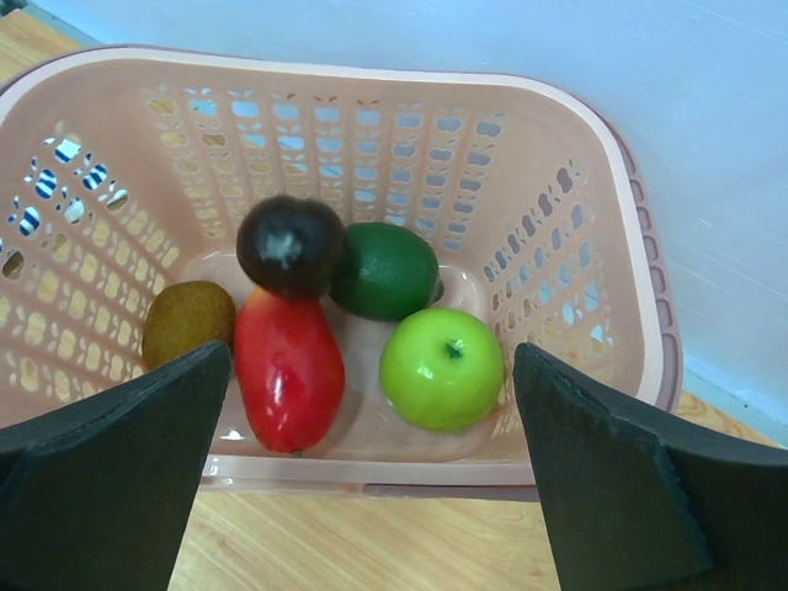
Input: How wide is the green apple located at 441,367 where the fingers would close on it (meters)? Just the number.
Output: 0.078
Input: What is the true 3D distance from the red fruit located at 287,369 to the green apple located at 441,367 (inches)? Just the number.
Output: 3.5
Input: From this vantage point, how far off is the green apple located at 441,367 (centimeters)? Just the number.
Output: 28.6
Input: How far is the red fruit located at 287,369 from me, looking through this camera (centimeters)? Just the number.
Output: 27.2
